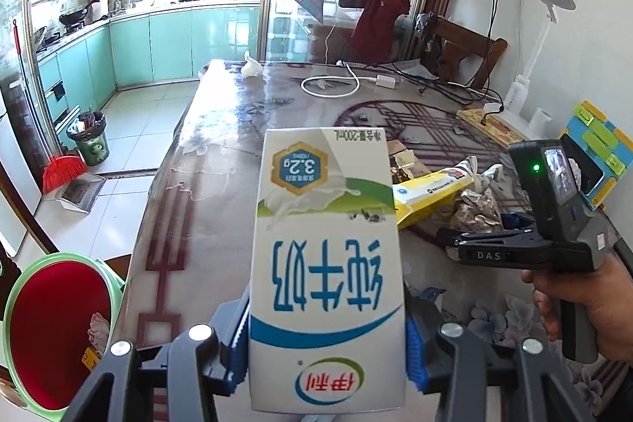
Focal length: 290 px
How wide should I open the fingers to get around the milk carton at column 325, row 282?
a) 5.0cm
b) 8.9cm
a)
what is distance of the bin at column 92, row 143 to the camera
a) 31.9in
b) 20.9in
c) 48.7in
c)
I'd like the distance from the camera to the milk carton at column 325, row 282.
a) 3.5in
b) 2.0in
a)
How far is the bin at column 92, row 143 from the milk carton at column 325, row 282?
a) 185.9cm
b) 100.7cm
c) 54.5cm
a)
